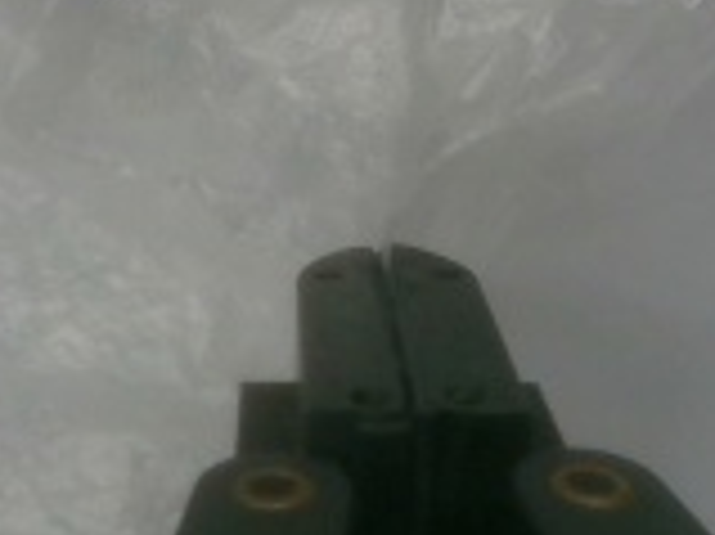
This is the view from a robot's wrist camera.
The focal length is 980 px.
(1) Estimate depth: the surface at x=173, y=110. Round it.
Solution: About 0.16 m.
(2) If I'm looking through this camera, how far away is the surface at x=33, y=231? Round it.
Solution: Maybe 0.16 m.
(3) From where the camera stands, is the surface at x=501, y=33 or the surface at x=411, y=316 closer?
Solution: Looks like the surface at x=411, y=316.
(4) the surface at x=474, y=433 further than 0.1 m from cam
Yes or no?
Solution: No
(5) What's the camera depth reading for the surface at x=83, y=114? Round it.
Solution: It's about 0.17 m away.
(6) is the surface at x=267, y=460 closer than 0.04 m to the camera
Yes or no?
Solution: No
